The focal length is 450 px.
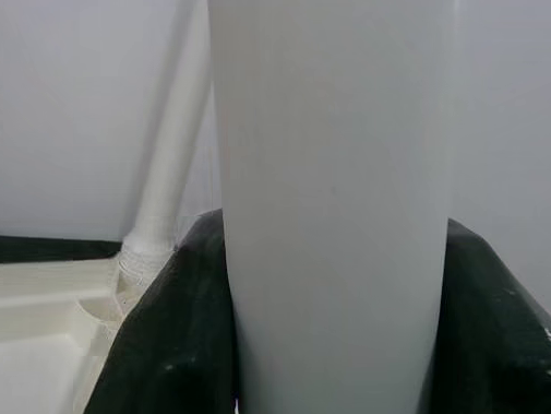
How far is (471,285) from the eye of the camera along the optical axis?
0.200ft

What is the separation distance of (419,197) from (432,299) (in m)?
0.01

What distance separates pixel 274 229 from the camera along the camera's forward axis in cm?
5.9

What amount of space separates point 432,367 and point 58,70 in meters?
0.34

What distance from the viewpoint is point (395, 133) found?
0.181 feet

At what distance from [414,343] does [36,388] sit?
32.5 cm

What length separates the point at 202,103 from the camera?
14.53 inches

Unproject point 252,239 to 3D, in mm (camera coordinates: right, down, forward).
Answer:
(-3, 4, 61)

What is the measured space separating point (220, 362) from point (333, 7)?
0.05 metres

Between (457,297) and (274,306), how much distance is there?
25 millimetres

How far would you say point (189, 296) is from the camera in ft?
0.20

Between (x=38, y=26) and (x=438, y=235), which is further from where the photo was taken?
(x=38, y=26)

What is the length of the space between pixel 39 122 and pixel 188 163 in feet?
0.37

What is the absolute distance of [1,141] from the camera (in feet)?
1.07

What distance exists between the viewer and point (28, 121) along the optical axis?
32.7 centimetres

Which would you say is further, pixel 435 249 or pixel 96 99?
pixel 96 99

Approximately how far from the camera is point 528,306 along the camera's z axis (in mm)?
58

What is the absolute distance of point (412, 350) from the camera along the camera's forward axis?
6.2 centimetres

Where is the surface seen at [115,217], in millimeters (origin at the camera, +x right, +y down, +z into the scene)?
(-133, 9, 377)

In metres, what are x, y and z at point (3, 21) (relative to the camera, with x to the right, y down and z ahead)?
(-0.180, -0.123, 0.299)

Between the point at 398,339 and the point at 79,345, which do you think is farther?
the point at 79,345
